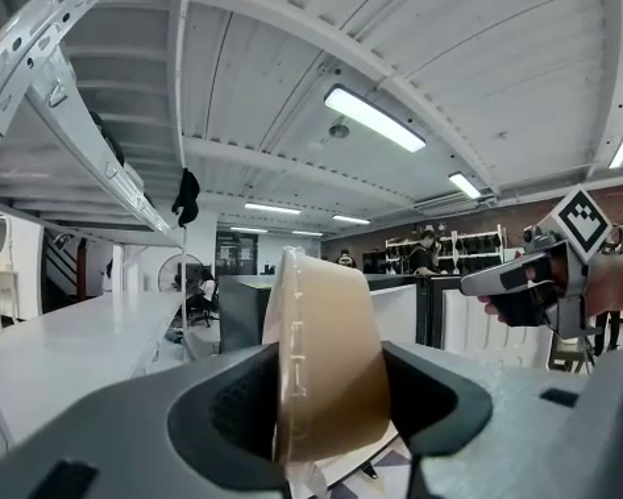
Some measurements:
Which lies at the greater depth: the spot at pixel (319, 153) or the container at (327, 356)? spot at pixel (319, 153)
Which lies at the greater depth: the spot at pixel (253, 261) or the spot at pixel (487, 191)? spot at pixel (253, 261)
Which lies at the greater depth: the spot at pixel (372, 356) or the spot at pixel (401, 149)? spot at pixel (401, 149)
